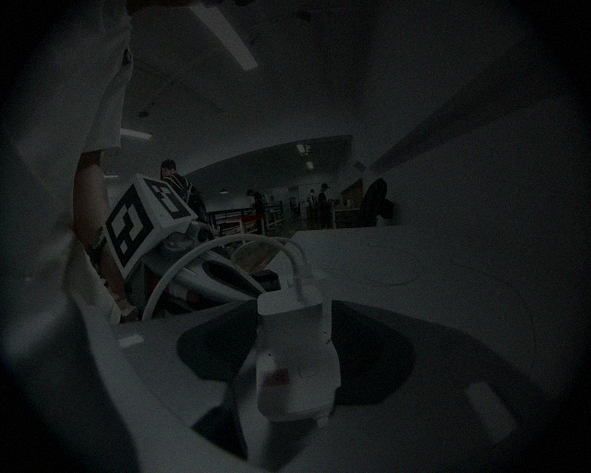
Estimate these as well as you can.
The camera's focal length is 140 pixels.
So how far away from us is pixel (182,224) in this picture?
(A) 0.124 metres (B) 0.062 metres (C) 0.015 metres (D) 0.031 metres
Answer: A
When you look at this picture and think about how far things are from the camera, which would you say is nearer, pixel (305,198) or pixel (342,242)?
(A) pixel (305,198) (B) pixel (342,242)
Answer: B
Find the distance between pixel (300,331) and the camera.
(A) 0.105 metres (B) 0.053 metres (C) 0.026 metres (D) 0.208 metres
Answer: A
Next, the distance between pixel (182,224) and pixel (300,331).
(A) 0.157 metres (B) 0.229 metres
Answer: A
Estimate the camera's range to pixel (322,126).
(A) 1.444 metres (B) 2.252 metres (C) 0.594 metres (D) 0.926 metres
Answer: B
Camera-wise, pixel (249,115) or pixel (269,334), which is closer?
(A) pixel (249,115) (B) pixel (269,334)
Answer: B
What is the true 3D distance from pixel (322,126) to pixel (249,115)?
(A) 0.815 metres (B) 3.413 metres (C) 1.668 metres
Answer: C
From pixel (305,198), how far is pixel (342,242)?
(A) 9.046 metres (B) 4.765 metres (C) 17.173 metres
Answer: B
